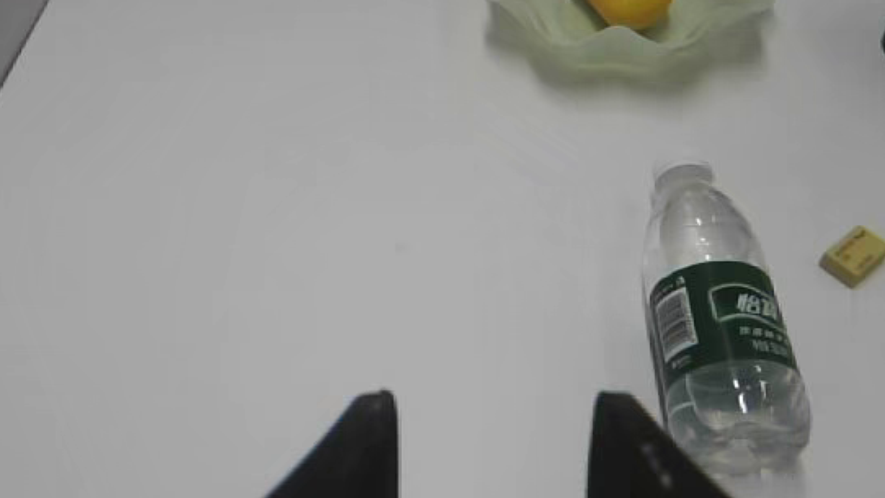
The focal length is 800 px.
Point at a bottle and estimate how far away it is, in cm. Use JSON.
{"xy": [732, 395], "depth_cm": 34.2}
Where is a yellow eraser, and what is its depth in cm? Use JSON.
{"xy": [862, 249], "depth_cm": 44.0}
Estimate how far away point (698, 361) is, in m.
0.351
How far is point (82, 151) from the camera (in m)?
0.513
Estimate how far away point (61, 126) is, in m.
0.528
